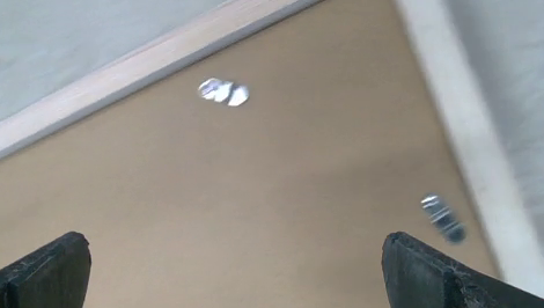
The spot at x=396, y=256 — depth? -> 0.139m
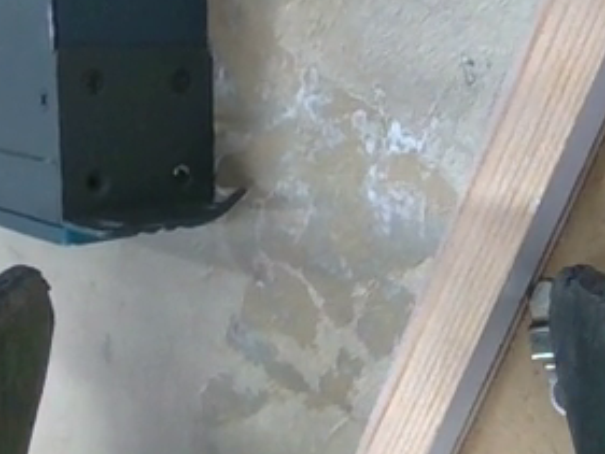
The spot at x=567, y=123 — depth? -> 0.146m
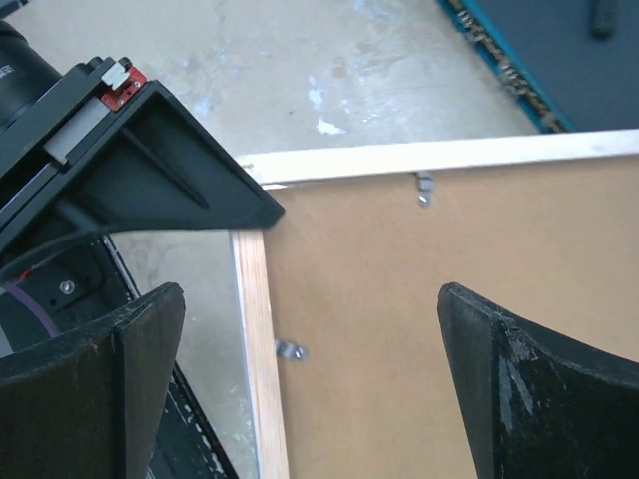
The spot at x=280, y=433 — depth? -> 0.215m
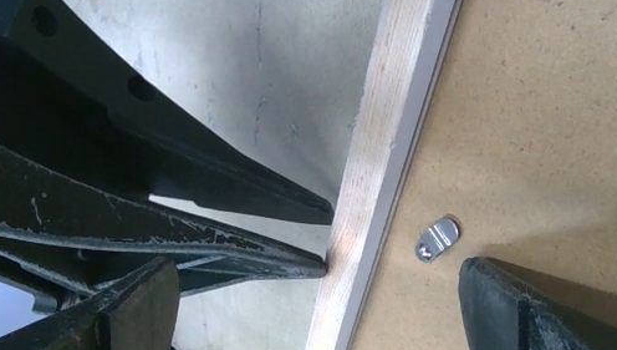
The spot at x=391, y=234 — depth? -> 0.172m
